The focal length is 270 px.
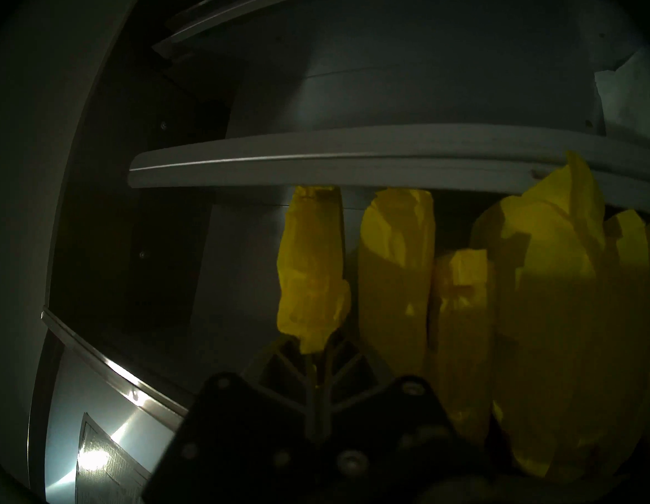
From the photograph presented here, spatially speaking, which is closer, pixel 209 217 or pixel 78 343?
pixel 78 343

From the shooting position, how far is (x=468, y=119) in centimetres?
16.7

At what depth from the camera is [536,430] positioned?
0.064 meters

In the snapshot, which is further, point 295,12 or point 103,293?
point 103,293

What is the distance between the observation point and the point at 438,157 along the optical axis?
93mm

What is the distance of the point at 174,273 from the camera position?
9.47 inches

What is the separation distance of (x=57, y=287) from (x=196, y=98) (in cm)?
21.8

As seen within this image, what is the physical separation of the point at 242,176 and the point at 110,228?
0.153 metres

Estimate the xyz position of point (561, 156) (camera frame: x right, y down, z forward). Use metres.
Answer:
(0.078, -0.032, 0.076)

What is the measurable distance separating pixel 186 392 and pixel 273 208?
0.149 m

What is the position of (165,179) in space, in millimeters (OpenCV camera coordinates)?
(-93, -43, 148)

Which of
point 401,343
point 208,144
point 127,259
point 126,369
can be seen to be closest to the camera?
point 401,343

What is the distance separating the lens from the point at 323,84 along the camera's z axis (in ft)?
0.692

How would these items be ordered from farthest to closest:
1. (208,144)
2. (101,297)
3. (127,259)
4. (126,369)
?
(127,259), (101,297), (208,144), (126,369)

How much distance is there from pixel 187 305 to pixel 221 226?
0.081 metres

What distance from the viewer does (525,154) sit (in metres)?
0.081

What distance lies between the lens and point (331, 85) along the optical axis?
0.208 m

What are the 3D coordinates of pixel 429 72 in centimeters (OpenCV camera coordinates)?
(7.5, -12.9, 17.8)

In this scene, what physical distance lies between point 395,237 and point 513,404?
0.207 ft

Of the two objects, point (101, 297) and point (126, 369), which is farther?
point (101, 297)

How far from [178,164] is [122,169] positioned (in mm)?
101

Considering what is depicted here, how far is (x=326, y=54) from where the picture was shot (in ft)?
0.614

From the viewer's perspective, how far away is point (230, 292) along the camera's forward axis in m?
0.223
